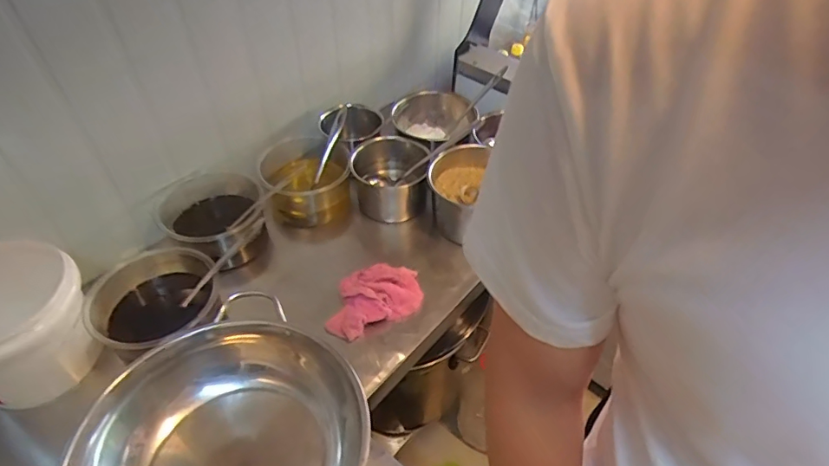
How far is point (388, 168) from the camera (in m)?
0.901
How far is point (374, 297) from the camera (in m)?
0.770
